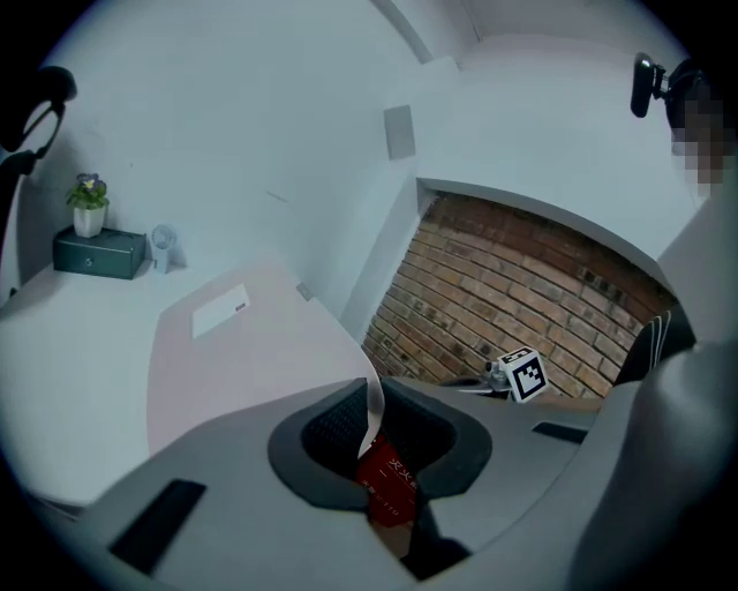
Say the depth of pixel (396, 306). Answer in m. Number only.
0.795

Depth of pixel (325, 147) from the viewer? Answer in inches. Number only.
19.6

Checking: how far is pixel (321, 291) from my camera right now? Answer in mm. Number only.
792

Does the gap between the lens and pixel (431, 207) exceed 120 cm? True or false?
False

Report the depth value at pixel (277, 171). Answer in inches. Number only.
17.6

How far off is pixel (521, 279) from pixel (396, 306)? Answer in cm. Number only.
51.8

